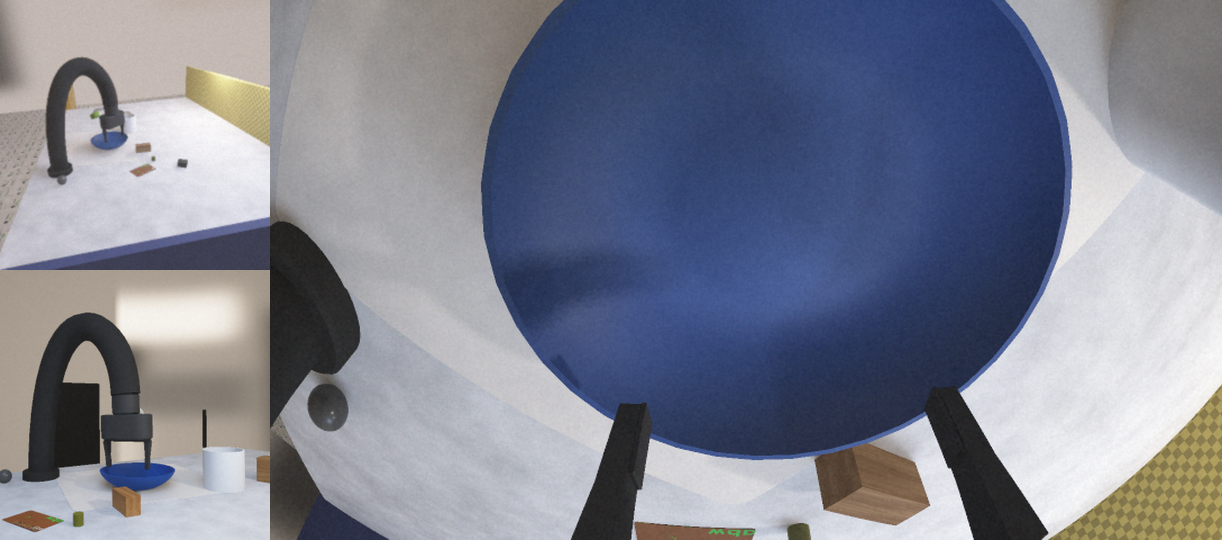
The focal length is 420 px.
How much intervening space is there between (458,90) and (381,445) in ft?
0.94

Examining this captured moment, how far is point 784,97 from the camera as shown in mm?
113

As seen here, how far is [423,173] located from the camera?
4.67 inches

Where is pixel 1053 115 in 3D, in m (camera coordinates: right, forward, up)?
(0.082, 0.085, 0.041)

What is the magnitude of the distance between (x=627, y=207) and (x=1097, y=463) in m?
0.47

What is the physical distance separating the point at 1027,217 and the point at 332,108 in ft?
0.85

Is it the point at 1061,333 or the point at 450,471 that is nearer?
the point at 1061,333

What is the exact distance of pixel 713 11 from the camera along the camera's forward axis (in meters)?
0.09

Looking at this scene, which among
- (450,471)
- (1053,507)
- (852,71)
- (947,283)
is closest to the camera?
(852,71)

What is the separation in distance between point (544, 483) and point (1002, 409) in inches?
11.24

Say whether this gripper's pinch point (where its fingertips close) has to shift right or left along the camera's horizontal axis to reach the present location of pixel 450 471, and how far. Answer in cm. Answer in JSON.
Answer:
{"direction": "left", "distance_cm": 22.5}

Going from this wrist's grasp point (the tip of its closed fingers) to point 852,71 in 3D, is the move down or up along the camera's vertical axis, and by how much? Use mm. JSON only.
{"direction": "up", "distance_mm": 97}

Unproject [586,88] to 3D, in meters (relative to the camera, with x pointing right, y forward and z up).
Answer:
(-0.040, 0.093, 0.046)

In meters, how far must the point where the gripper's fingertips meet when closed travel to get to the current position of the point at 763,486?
0.14

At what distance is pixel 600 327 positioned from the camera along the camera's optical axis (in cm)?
13.2

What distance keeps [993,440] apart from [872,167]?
0.21 m

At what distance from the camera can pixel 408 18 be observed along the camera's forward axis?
0.294 ft

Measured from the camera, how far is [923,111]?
0.364 feet

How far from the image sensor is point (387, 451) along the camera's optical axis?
21.5 cm

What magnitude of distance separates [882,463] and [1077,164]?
0.17 metres

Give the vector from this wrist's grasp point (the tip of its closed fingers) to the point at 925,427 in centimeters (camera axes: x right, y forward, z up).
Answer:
(8.5, 8.9, -4.6)

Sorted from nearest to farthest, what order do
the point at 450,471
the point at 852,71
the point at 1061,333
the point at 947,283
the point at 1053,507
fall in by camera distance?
the point at 852,71 < the point at 947,283 < the point at 1061,333 < the point at 450,471 < the point at 1053,507

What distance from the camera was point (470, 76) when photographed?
104 millimetres

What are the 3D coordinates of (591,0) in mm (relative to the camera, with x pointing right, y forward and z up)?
(-32, 70, 56)

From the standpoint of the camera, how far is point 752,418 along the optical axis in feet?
0.50

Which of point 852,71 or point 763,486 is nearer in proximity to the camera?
point 852,71

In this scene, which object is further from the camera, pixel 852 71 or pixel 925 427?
pixel 925 427
